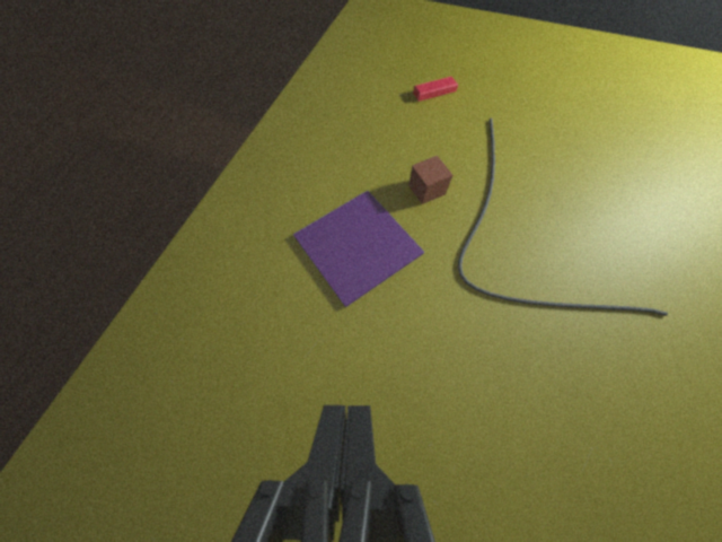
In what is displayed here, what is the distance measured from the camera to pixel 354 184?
0.337m

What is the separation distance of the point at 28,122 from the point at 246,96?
1.017 meters

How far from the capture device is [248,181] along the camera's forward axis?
341 millimetres

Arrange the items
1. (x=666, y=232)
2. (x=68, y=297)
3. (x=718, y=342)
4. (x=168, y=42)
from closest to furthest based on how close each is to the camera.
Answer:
(x=718, y=342) → (x=666, y=232) → (x=68, y=297) → (x=168, y=42)

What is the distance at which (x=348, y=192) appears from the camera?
33.2 centimetres

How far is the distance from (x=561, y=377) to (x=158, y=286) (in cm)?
38.4

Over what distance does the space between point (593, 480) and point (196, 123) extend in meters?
1.686

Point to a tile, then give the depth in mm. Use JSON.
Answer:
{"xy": [358, 246], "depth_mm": 298}

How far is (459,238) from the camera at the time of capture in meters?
0.305

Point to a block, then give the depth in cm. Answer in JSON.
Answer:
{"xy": [430, 180], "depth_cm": 29.8}

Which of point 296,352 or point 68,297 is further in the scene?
point 68,297

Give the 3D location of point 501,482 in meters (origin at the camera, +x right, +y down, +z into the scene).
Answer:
(0.106, 0.160, 0.218)

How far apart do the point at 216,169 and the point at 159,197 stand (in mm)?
245

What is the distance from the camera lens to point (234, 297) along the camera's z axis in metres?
0.282

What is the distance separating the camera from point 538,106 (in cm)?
38.6

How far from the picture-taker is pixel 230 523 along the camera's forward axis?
0.692ft

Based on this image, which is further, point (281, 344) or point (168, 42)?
point (168, 42)

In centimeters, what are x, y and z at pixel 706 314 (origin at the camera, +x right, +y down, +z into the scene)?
(32.1, 4.0, 26.8)

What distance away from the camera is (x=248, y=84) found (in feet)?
4.759
